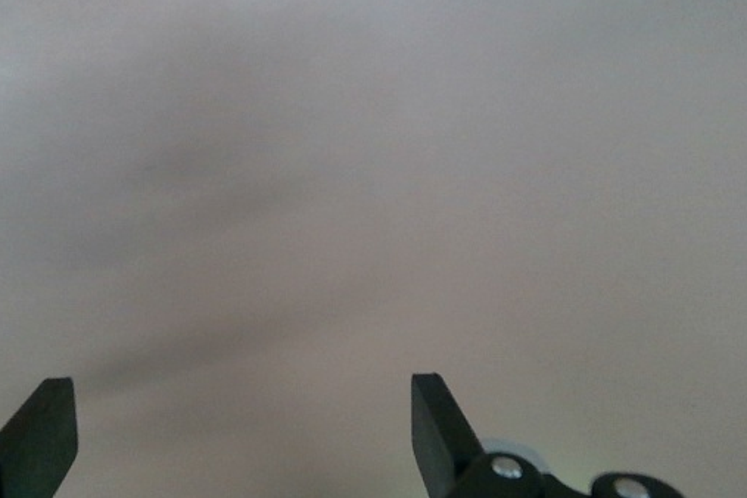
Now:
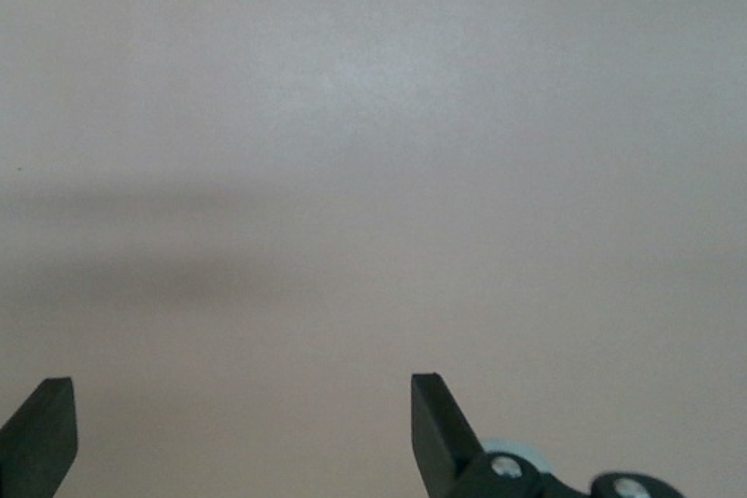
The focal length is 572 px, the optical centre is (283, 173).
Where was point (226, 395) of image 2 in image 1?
[455, 329]
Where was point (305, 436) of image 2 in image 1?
[554, 344]
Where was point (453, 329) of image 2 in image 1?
[709, 184]
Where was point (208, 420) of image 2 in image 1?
[443, 358]
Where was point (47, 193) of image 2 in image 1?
[191, 185]
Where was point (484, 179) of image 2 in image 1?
out of view
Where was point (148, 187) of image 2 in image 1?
[301, 141]
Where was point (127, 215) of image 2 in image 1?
[288, 180]
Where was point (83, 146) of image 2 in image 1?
[210, 120]
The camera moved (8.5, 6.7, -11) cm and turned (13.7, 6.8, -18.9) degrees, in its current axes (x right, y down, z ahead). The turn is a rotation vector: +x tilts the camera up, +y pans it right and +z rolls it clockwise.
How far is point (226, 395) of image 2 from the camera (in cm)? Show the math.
Match in image 1: (455, 329)
Lens distortion: small
With the camera's turn undone = (455, 329) rotated by (-13.7, -6.8, 18.9) degrees = (311, 524)
Shift in y = 524 - 395 = 129 px
Pixels from centre = 524 - 173 = 351 px
Depth = (focal length * move down - pixels from centre * move ahead) / shift = (572 * 6.7 - 351 * (-11)) / 129 = (3832.4 - (-3861)) / 129 = 7693.4 / 129 = 59.6 cm
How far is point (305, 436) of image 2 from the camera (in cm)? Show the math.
Match in image 1: (554, 344)
Lens distortion: small
With the camera's turn undone = (554, 344) rotated by (-13.7, -6.8, 18.9) degrees = (406, 572)
Shift in y = 572 - 436 = 136 px
Pixels from centre = 572 - 173 = 399 px
Depth = (focal length * move down - pixels from centre * move ahead) / shift = (572 * 6.7 - 399 * (-11)) / 136 = (3832.4 - (-4389)) / 136 = 8221.4 / 136 = 60.5 cm
